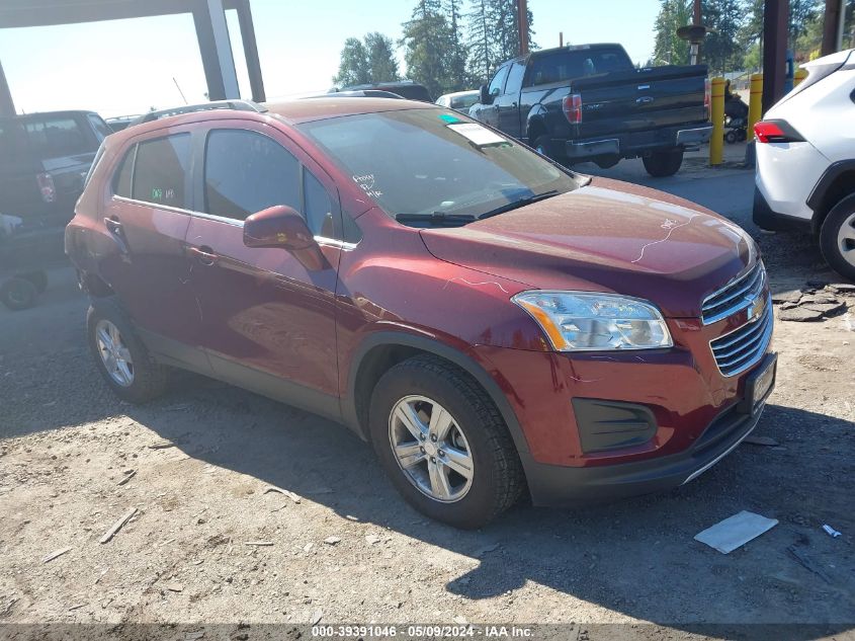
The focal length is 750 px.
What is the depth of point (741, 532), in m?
2.98
